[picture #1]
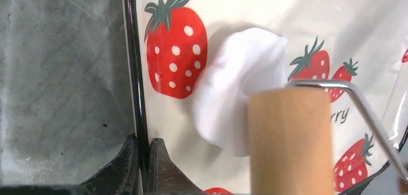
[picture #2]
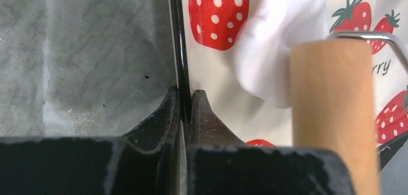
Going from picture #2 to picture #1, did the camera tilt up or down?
Up.
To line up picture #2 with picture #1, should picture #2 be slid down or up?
Down.
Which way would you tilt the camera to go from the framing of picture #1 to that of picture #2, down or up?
Down.
